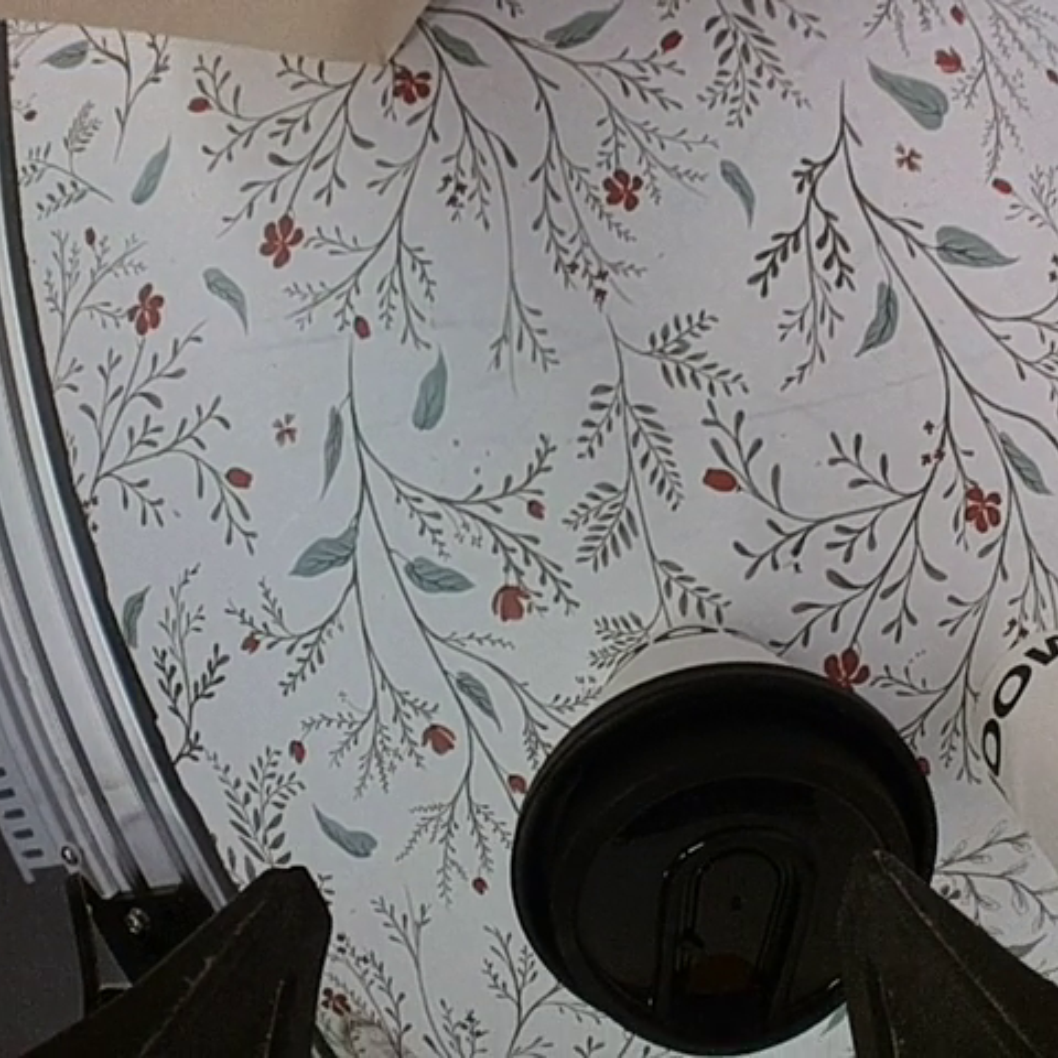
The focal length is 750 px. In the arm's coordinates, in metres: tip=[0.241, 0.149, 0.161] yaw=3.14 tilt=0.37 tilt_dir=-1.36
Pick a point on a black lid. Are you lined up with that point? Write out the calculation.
Black lid: at (693, 825)
Going straight down, the gripper lands at: (592, 792)
Gap right in the image ≈ 0.018 m
Gap up in the image ≈ -0.006 m
Image right, in the arm's axes = (cos(yaw), sin(yaw)) = (cos(3.14), sin(3.14)) = (-1.000, 0.002)
Image up, in the arm's axes = (-sin(yaw), cos(yaw)) = (-0.002, -1.000)
Move = gap right * image right + gap up * image up = 0.018 * (-1.000, 0.002) + (-0.006) * (-0.002, -1.000) = (-0.018, 0.006) m
Goal = tip + move = (0.241, 0.149) + (-0.018, 0.006) = (0.223, 0.155) m
Distance to move = sqrt((-0.018)^2 + 0.006^2) = 0.019 m
Lined up (within 0.02 m)? 0.019 < 0.02, so yes
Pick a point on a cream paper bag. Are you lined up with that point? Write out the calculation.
Cream paper bag: at (355, 31)
Going straight down, the gripper lands at: (592, 792)
Gap right in the image ≈ -0.079 m
Gap up in the image ≈ 0.210 m
Image right, in the arm's axes = (cos(yaw), sin(yaw)) = (cos(3.14), sin(3.14)) = (-1.000, 0.002)
Image up, in the arm's axes = (-sin(yaw), cos(yaw)) = (-0.002, -1.000)
Move = gap right * image right + gap up * image up = -0.079 * (-1.000, 0.002) + 0.210 * (-0.002, -1.000) = (0.079, -0.210) m
Goal = tip + move = (0.241, 0.149) + (0.079, -0.210) = (0.320, -0.061) m
Distance to move = sqrt(0.079^2 + (-0.210)^2) = 0.224 m
Lined up (within 0.02 m)? 0.224 >= 0.02, so no
